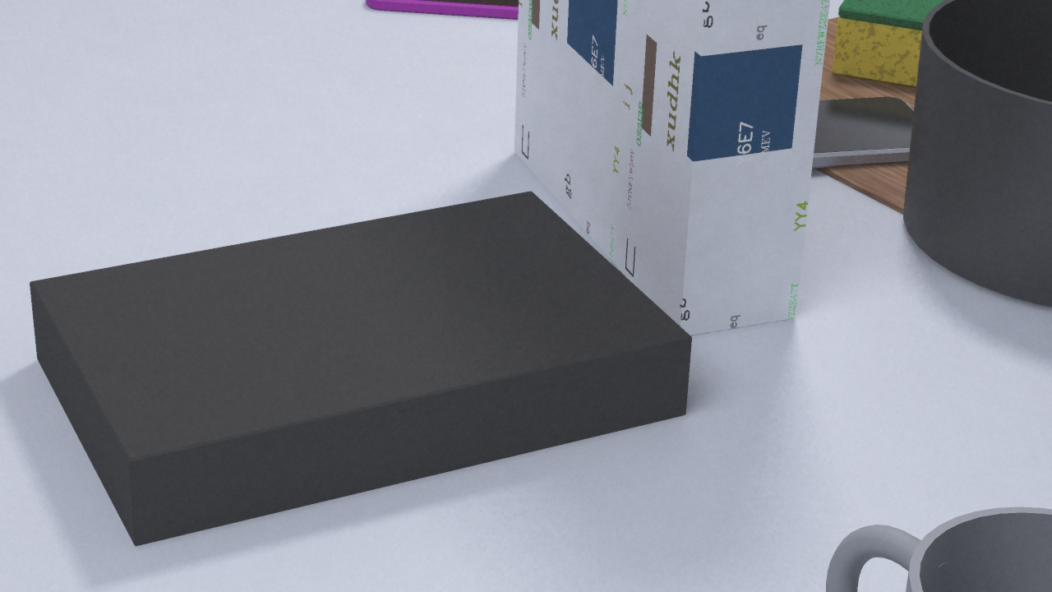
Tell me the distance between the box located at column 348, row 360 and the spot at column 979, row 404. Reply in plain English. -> The box located at column 348, row 360 and the spot at column 979, row 404 sit about 0.26 m from each other.
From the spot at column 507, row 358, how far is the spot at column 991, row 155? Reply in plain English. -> The Euclidean distance from the spot at column 507, row 358 to the spot at column 991, row 155 measures 0.25 m.
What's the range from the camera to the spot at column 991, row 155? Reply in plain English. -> The z-distance from the camera to the spot at column 991, row 155 is 0.87 m.
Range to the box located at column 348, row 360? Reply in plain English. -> The depth of the box located at column 348, row 360 is 0.76 m.
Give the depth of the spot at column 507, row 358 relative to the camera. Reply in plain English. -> From the lens, the spot at column 507, row 358 is about 0.76 m away.
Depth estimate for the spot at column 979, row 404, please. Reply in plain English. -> The depth of the spot at column 979, row 404 is 0.81 m.
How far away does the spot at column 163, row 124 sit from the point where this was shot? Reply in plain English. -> The z-distance from the camera to the spot at column 163, row 124 is 1.04 m.
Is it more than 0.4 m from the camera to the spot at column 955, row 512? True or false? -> true
